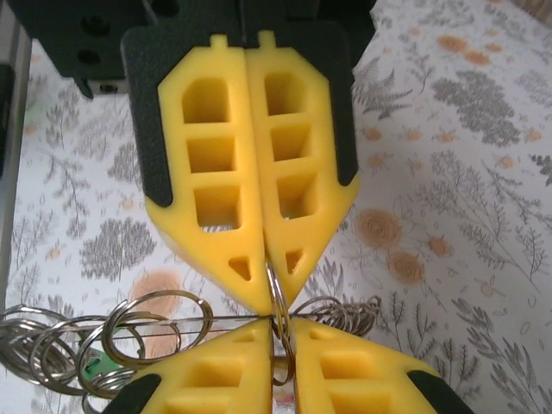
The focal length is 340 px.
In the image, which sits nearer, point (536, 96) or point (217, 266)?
point (217, 266)

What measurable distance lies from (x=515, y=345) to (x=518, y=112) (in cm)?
27.1

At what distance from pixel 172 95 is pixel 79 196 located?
29.8 centimetres

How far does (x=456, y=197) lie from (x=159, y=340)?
11.33 inches

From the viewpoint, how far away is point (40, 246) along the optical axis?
28.9 cm

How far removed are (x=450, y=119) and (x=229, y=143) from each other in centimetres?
37.3

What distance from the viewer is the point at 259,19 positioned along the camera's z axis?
0.249 feet

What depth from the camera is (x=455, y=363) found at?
0.239 m

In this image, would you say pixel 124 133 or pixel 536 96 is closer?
pixel 124 133

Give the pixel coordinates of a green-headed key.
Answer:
(99, 366)

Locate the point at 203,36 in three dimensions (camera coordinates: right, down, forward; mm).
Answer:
(-17, -37, 73)

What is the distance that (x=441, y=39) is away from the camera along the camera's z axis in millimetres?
466

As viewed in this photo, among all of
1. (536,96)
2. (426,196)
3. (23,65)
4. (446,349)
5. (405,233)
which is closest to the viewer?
(446,349)

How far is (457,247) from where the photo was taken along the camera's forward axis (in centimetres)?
28.9

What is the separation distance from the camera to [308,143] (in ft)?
0.271

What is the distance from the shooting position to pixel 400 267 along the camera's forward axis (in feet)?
0.916

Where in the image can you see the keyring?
(278, 302)

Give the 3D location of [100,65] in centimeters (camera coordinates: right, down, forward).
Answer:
(-5.4, -4.2, 10.0)

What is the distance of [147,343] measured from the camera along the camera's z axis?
246mm
